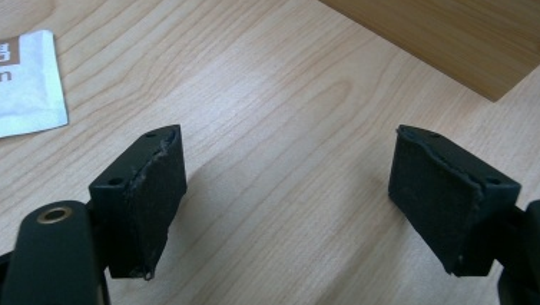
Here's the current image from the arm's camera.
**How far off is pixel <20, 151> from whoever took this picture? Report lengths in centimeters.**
about 10.6 cm

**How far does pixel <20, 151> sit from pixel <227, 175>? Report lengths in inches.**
about 2.9 in

